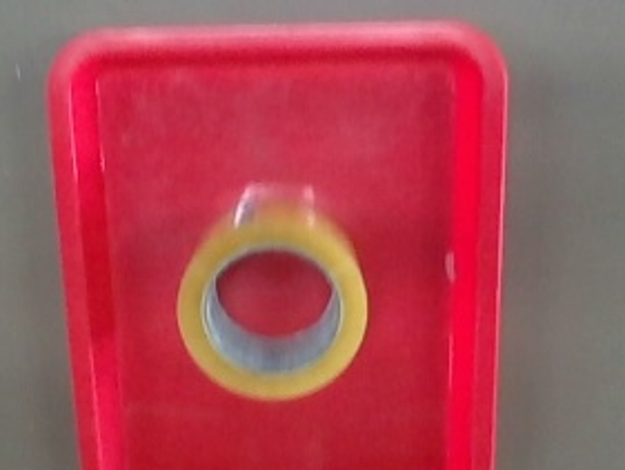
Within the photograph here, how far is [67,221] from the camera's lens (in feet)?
1.690

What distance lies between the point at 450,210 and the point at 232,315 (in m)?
0.155

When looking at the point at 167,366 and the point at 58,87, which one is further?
the point at 167,366

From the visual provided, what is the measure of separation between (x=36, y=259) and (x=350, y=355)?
210 mm

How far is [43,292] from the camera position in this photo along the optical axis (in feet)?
1.828

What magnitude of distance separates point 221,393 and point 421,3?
0.282m

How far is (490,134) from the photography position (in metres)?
0.508

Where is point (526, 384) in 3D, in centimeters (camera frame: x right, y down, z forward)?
(14.1, 9.8, 57.9)

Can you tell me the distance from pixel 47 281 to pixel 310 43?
0.752 ft

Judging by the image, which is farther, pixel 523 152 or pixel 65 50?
pixel 523 152

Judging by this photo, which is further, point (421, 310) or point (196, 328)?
point (421, 310)

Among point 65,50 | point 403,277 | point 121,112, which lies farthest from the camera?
point 403,277

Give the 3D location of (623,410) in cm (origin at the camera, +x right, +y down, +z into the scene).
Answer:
(20.8, 11.7, 58.6)

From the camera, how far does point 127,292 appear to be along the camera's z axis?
557 millimetres

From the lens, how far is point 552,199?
0.544 metres

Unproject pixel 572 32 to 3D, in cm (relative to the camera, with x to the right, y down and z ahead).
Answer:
(15.6, -12.2, 51.4)

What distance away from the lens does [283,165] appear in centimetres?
53.5

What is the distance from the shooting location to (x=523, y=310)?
564 millimetres

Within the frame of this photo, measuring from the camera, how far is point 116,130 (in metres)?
0.526

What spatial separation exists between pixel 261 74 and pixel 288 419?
0.231 metres

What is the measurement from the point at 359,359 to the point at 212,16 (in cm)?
23.9

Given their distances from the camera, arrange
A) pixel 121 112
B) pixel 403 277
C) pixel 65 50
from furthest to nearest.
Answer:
1. pixel 403 277
2. pixel 121 112
3. pixel 65 50

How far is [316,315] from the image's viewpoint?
563mm
